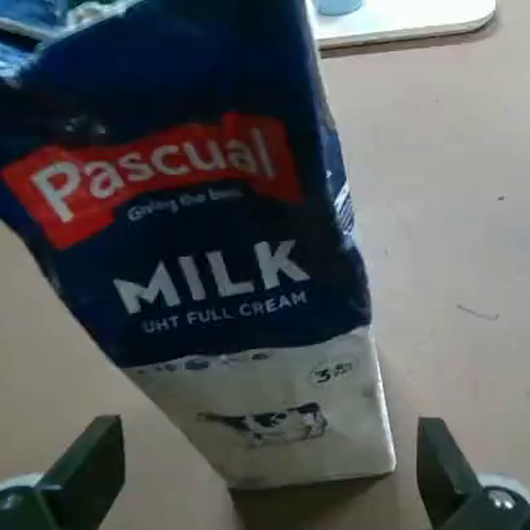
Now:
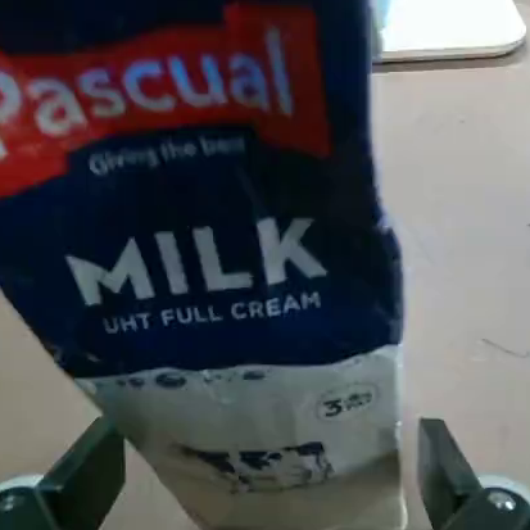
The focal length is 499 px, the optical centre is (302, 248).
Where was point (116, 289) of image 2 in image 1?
[151, 300]
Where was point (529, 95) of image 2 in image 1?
[499, 70]
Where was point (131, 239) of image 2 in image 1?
[160, 263]
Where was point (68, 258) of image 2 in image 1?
[115, 281]
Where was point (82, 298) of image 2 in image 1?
[126, 309]
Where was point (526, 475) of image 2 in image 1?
[495, 420]
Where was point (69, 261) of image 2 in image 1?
[116, 283]
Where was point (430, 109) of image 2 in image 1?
[407, 90]
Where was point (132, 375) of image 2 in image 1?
[167, 362]
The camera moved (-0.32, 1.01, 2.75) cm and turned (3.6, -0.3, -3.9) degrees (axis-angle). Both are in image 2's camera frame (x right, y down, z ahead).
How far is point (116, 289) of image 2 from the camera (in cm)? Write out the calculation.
Same point in image 1: (151, 300)
Lens distortion: small
Without the rotation = (151, 300) rotated by (-3.6, 0.3, 3.9) degrees = (148, 321)
Disparity in x = 148 - 116 = 32 px
Pixels from centre = 148 - 302 = -154 px
Depth = (focal length × move right - pixels from centre × move ahead) / disparity = (499 × (-0.32) - (-154) × 2.75) / 32 = (-159.68 - (-423.5)) / 32 = 263.82 / 32 = 8.2 cm
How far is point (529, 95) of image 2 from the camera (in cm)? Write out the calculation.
Same point in image 1: (499, 70)
Lens distortion: small
Without the rotation = (499, 70) rotated by (-3.6, 0.3, 3.9) degrees = (509, 118)
Disparity in y = 118 - 95 = 23 px
Pixels from centre = 118 - 248 = -130 px
Depth = (focal length × move down - pixels from centre × move ahead) / disparity = (499 × 1.01 - (-130) × 2.75) / 23 = (503.99 - (-357.5)) / 23 = 861.49 / 23 = 37.5 cm
